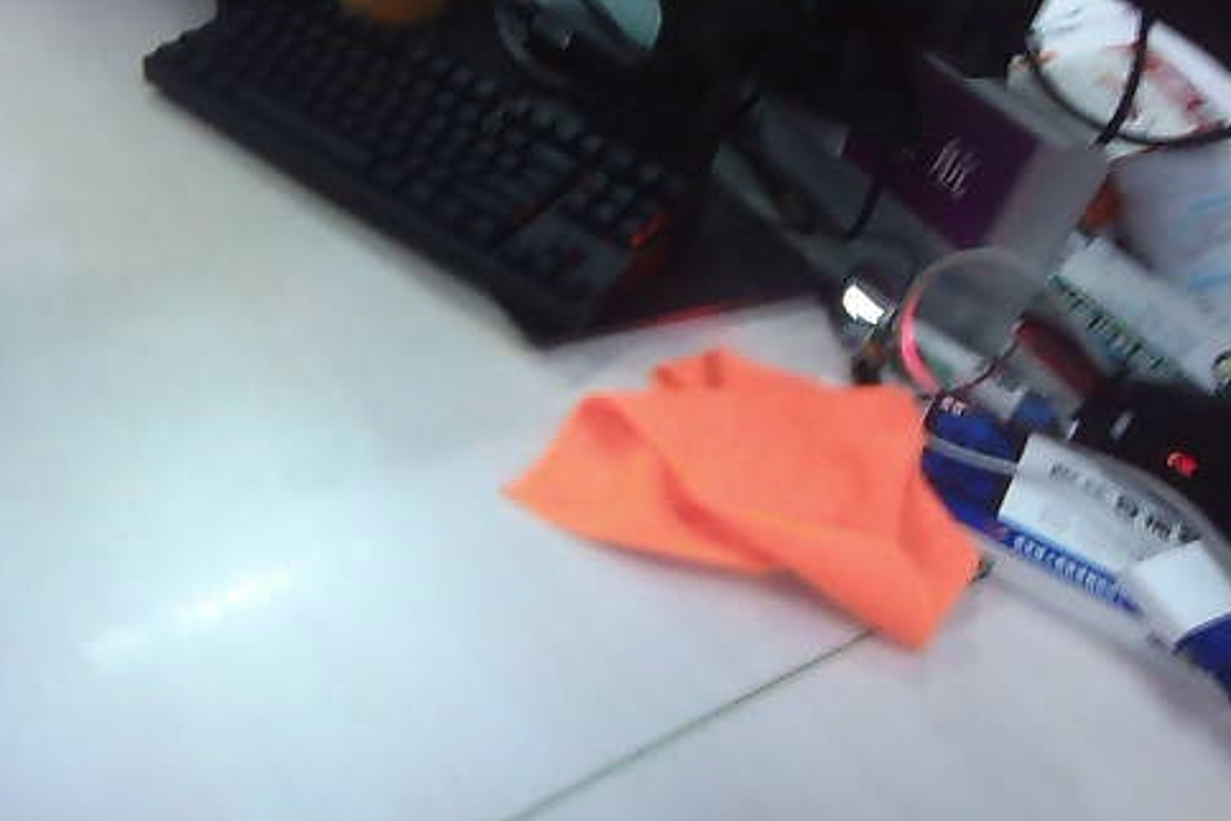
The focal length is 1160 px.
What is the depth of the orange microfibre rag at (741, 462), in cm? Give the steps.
Physical span ≈ 20.6 cm
Edges: (578, 408), (969, 539)
Span in the image = √((969 - 578)² + (539 - 408)²) = 412 px
Distance from the camera = focal length × physical span / span in the image = 1160 × 20.6 / 412 = 58.0 cm
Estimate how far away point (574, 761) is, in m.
0.489
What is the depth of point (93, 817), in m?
0.442
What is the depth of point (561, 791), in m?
0.479
